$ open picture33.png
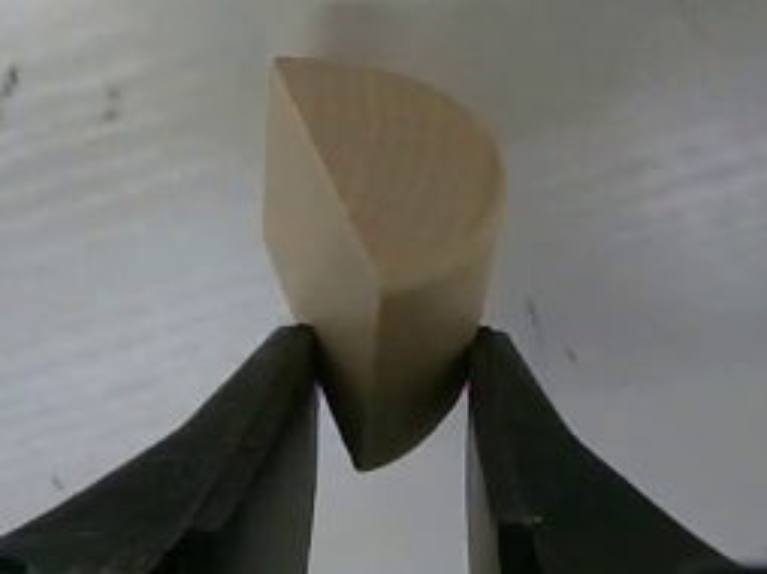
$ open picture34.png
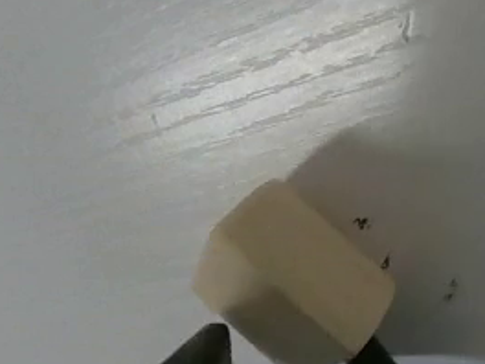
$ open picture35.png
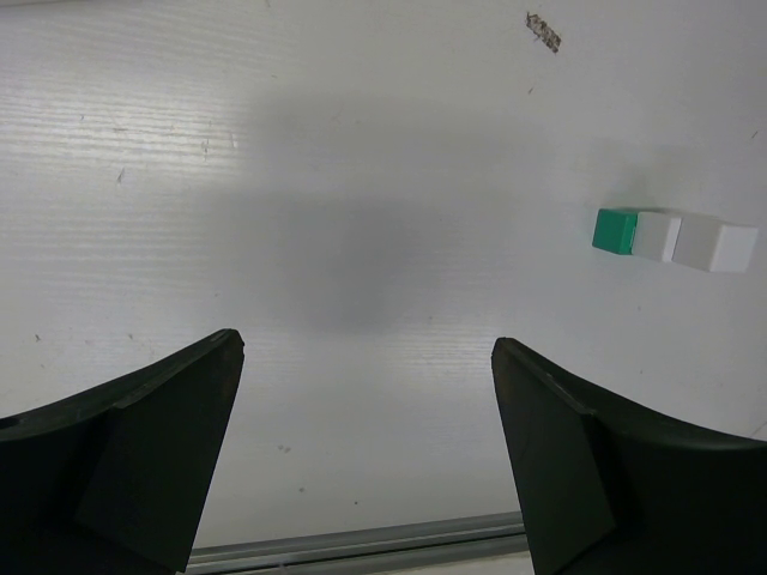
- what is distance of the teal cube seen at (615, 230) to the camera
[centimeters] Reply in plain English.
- From where the picture was taken, the teal cube seen at (615, 230) is about 33.9 cm away.
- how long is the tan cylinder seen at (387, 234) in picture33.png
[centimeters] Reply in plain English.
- The span of the tan cylinder seen at (387, 234) in picture33.png along its longest direction is 5.0 cm.
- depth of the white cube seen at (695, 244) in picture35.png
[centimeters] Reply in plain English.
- The white cube seen at (695, 244) in picture35.png is at a depth of 29.4 cm.
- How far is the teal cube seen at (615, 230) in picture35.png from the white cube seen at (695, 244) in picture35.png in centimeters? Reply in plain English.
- As the crow flies, the teal cube seen at (615, 230) in picture35.png to the white cube seen at (695, 244) in picture35.png is 5.5 cm.
